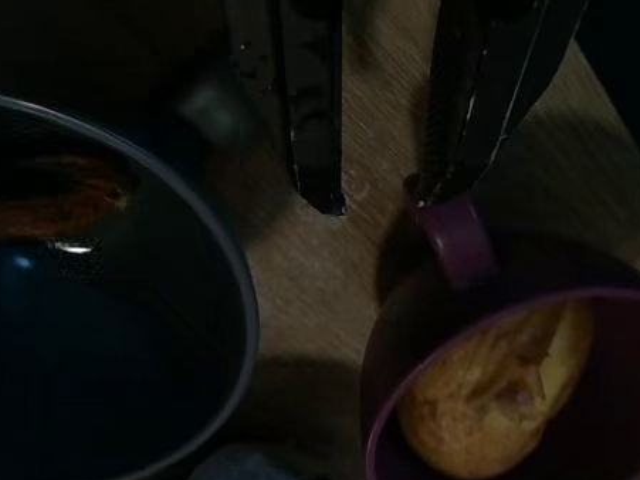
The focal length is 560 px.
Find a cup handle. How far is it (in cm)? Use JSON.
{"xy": [451, 225], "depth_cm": 13.1}
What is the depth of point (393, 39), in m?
0.151
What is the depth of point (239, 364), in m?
0.125
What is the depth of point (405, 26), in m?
0.149
